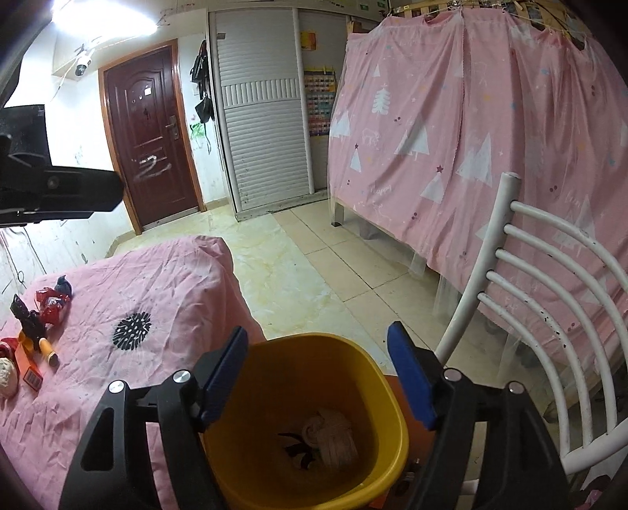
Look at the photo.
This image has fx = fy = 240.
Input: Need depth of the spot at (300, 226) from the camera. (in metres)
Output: 1.929 metres
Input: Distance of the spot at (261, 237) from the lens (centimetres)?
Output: 184.1 centimetres
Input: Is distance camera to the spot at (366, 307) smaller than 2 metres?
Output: yes
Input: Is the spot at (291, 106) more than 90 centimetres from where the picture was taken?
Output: yes
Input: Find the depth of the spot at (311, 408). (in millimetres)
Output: 388 millimetres
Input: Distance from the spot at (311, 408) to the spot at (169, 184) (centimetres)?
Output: 261.8 centimetres
